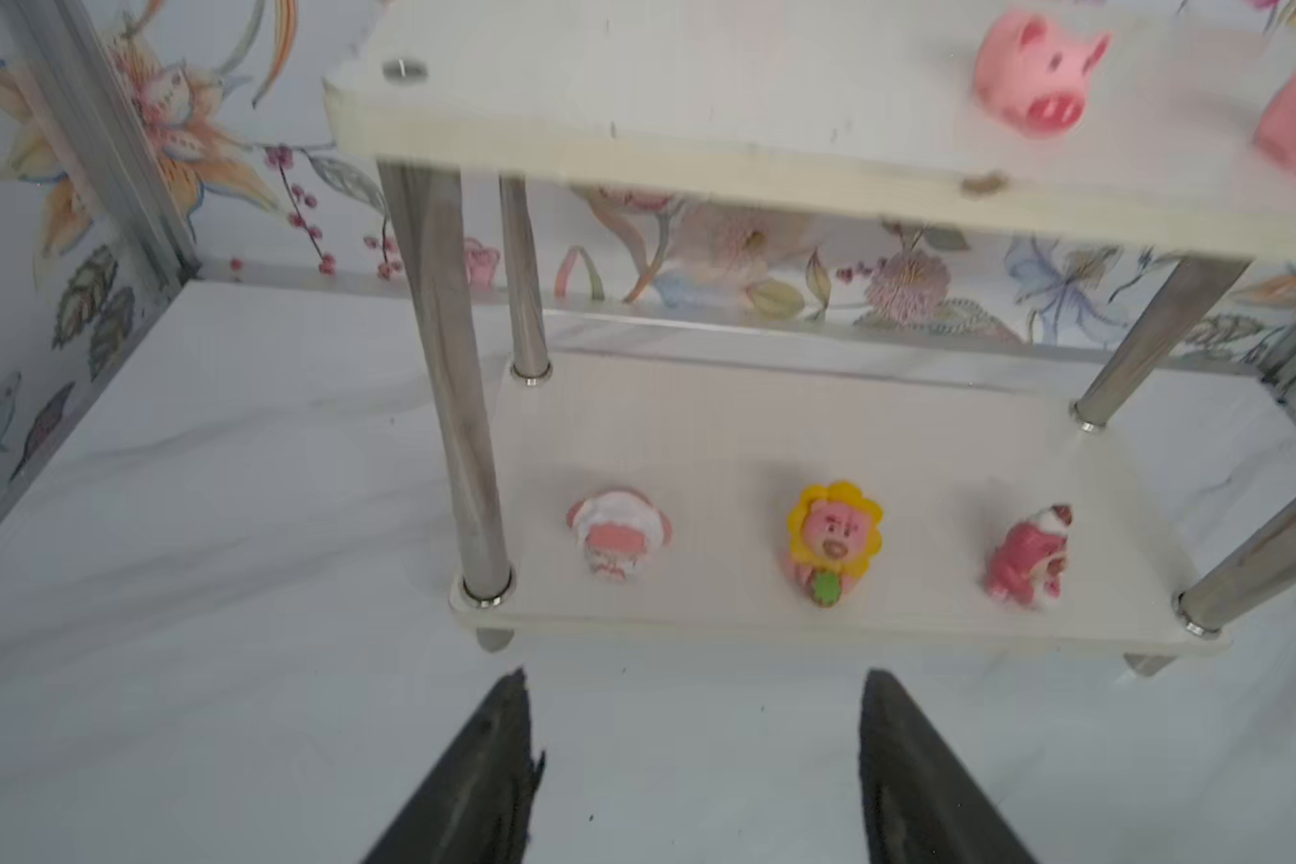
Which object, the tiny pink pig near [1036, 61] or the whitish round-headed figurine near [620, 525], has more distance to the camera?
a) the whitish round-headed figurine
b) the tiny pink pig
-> a) the whitish round-headed figurine
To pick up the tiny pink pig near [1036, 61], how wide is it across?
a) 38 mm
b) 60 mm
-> a) 38 mm
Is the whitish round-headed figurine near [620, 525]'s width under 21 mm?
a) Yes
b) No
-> b) No
